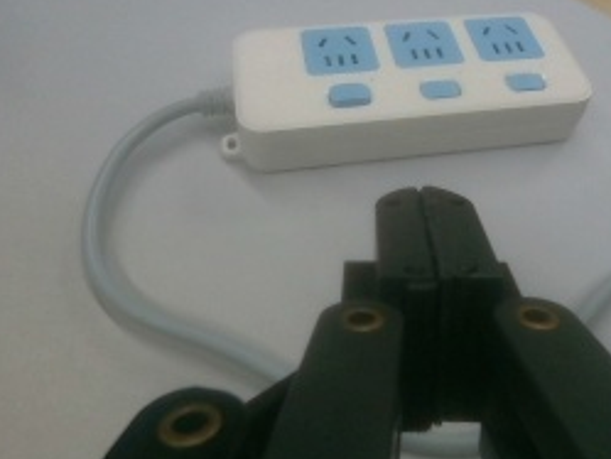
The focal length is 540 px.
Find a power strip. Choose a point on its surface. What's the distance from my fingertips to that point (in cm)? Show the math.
Where the fingertips would meet: at (414, 227), depth ≈ 11.2 cm
Power strip: at (406, 89), depth ≈ 24.3 cm
Ahead = object depth − fingertip depth = 24.3 − 11.2 = 13.1 cm
Right of the fingertips ≈ 0.7 cm
Down from the fingertips ≈ -5.5 cm
Total distance = √(ahead² + right² + down²) = √(13.1² + 0.7² + (-5.5)²) = 14.2 cm
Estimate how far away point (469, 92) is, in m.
0.24
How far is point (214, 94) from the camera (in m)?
0.25
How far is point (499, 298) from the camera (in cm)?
8.2
